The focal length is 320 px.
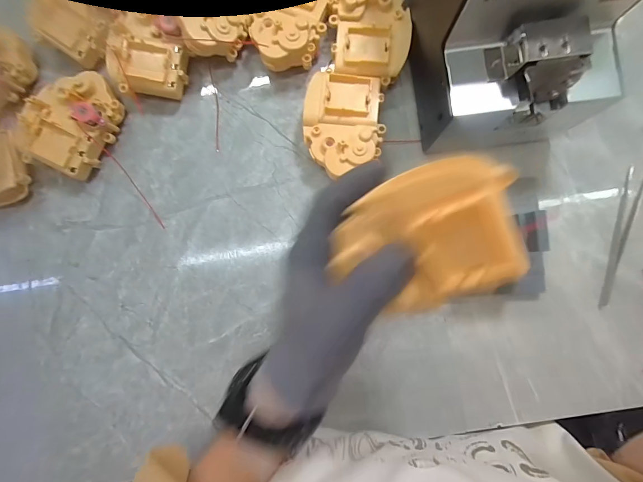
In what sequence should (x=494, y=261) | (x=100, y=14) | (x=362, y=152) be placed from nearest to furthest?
(x=494, y=261)
(x=362, y=152)
(x=100, y=14)

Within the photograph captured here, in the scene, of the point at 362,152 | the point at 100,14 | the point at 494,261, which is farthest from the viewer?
the point at 100,14

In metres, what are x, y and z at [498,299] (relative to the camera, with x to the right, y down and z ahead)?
(0.167, 0.055, 0.298)

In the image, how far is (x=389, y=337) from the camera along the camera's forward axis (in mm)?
301

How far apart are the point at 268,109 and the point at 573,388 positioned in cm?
39.8

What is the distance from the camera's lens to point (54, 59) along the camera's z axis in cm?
34.9

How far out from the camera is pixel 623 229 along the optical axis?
29.9 cm

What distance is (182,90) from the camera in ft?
1.035

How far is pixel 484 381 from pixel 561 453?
7.9 cm

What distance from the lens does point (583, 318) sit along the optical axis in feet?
0.970

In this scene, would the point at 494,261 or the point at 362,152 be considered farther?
the point at 362,152

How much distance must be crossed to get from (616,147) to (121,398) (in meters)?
0.539

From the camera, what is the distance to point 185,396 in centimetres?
30.4

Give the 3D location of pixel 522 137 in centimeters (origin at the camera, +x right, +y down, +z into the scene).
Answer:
(18.3, -9.5, 28.7)

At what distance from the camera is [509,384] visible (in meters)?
0.295

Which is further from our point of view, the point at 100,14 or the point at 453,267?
the point at 100,14

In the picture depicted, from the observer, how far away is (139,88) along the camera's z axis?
1.000 feet

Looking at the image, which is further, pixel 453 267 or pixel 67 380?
pixel 67 380

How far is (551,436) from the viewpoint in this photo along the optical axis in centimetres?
29.1

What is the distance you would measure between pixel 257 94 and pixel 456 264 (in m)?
0.268

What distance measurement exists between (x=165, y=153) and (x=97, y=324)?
18.5cm

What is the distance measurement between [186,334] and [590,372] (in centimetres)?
38.5

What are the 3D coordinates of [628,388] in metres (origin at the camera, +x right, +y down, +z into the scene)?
(0.283, 0.136, 0.292)
